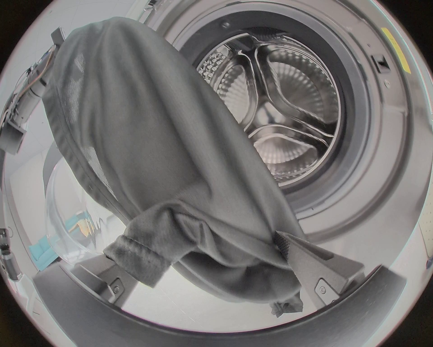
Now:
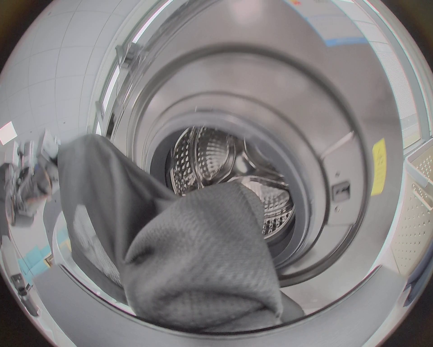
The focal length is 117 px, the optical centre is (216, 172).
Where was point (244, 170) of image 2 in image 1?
[266, 122]
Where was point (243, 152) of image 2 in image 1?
[267, 102]
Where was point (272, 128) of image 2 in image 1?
[296, 10]
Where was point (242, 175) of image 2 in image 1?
[265, 125]
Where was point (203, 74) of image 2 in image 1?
out of view
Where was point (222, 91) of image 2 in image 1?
out of view
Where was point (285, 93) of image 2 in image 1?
out of view
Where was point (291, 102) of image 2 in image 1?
out of view
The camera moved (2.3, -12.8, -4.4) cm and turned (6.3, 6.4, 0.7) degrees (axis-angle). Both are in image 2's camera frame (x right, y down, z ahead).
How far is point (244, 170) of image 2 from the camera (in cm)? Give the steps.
In image 1: (266, 122)
Lens distortion: too large to triangulate
Depth ≈ 44.1 cm
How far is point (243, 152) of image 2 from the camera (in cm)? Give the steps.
In image 1: (267, 102)
Lens distortion: too large to triangulate
Depth ≈ 41.6 cm
